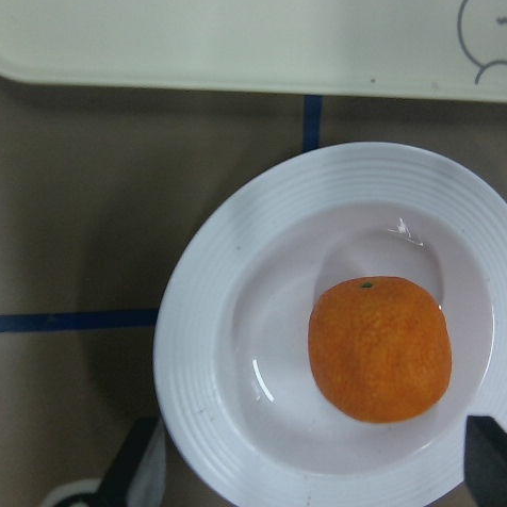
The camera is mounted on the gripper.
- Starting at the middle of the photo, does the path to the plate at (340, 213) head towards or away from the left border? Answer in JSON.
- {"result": "away from"}
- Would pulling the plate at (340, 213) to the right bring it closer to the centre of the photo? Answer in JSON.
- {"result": "no"}
